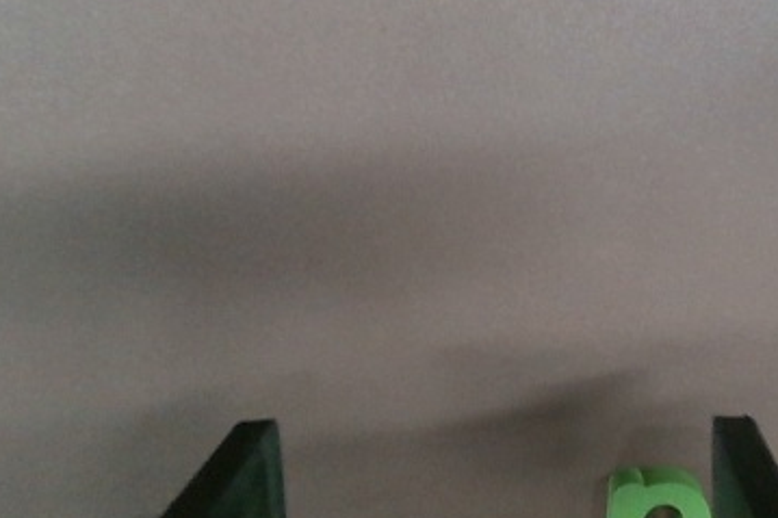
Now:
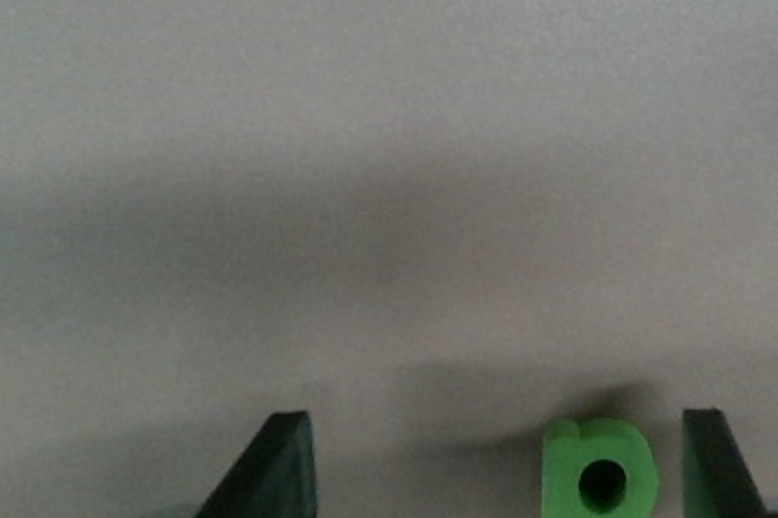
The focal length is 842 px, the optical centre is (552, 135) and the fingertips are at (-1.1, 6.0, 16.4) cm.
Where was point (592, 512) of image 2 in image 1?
out of view
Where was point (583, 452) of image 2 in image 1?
[645, 498]
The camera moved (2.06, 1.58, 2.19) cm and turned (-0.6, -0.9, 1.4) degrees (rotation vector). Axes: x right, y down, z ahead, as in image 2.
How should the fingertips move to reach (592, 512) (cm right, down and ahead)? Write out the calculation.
Same point in image 1: out of view, so can't triangulate
Depth ≈ 17.2 cm
Right of the camera = (x - centre x) · depth / focal length = (592 - 552) · 17.2 / 842 = 0.8 cm
Down from the camera = (y - centre y) · depth / focal length = (512 - 135) · 17.2 / 842 = 7.7 cm
From the fingertips = (right, down, depth) - fingertips = (0.8, 7.7, 17.2) - (-1.1, 6.0, 16.4) = (1.9, 1.7, 0.8) cm
If I closed now, would that point be between the fingertips? no
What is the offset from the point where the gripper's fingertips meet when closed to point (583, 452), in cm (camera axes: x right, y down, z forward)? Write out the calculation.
Same point in image 1: (645, 498)
Lens distortion: small
With the camera's turn undone = (645, 498) rotated by (0.6, 0.9, -1.4) degrees = (667, 486)
Parallax in x = 667 - 583 = 84 px
Pixels from centre = 667 - 552 = 115 px
Depth = (focal length · move right - pixels from centre · move ahead) / parallax = (842 · 2.06 - 115 · 2.19) / 84 = (1734.52 - 251.85) / 84 = 1482.67 / 84 = 17.7 cm
Right of the camera = (x - centre x) · depth / focal length = (583 - 552) · 17.7 / 842 = 0.7 cm
Down from the camera = (y - centre y) · depth / focal length = (452 - 135) · 17.7 / 842 = 6.7 cm
From the fingertips = (right, down, depth) - fingertips = (0.7, 6.7, 17.7) - (-1.1, 6.0, 16.4) = (1.8, 0.7, 1.3) cm
If I closed now, would that point be between the fingertips? maybe
